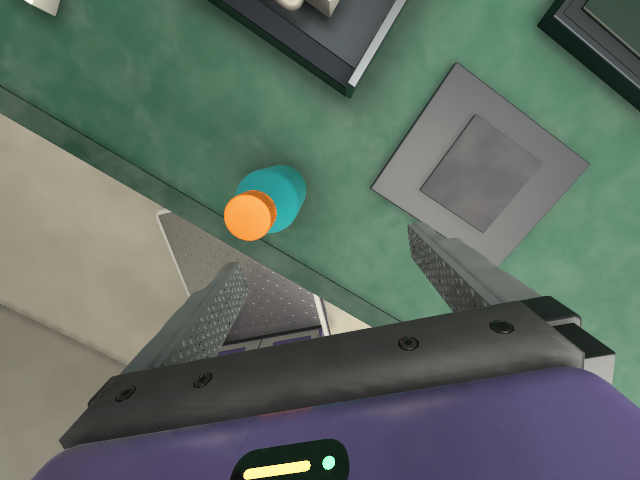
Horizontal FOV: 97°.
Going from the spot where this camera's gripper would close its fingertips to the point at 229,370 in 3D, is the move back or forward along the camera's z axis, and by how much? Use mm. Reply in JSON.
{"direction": "back", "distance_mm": 115}

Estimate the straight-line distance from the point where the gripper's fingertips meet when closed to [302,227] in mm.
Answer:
186

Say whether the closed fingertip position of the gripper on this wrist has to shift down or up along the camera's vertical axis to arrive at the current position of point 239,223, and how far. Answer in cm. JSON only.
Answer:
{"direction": "up", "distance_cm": 2.5}

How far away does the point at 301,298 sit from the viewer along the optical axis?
1.105 metres

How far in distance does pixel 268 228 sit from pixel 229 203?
32mm

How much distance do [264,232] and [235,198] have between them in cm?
3.1

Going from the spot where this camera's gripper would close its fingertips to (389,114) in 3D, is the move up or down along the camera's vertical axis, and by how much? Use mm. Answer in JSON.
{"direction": "up", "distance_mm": 157}

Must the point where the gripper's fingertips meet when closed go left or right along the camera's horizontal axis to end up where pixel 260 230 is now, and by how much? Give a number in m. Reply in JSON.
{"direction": "left", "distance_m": 0.046}

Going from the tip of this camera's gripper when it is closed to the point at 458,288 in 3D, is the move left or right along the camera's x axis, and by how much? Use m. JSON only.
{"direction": "right", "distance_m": 0.052}

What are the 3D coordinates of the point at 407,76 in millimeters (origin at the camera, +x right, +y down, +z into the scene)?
(97, -181, 311)

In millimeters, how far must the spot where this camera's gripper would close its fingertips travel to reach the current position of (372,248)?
199

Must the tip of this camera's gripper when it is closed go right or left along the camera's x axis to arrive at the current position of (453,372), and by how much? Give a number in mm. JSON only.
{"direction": "right", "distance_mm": 23}

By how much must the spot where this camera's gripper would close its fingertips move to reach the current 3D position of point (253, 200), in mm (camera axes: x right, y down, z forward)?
(-49, -40, 9)

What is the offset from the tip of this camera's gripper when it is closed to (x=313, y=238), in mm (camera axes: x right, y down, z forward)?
(-12, -15, 185)

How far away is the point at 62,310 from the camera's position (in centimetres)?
137.7

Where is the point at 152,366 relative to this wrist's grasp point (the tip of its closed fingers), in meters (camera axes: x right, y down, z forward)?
(-0.062, 0.031, -0.087)

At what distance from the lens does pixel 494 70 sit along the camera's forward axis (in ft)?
1.008

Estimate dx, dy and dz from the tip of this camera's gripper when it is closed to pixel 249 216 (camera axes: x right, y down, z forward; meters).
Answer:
(-0.053, -0.029, 0.013)

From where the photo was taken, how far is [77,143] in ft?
1.111

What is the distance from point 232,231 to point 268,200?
0.034m
